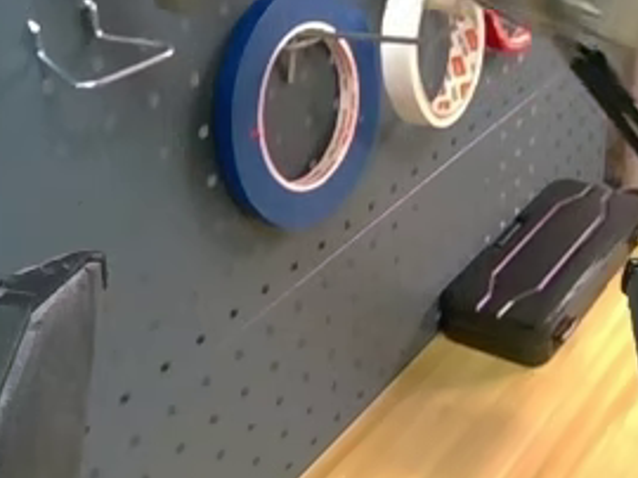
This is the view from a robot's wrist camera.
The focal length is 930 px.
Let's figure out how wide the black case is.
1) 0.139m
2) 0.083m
2
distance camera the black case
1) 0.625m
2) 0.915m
1
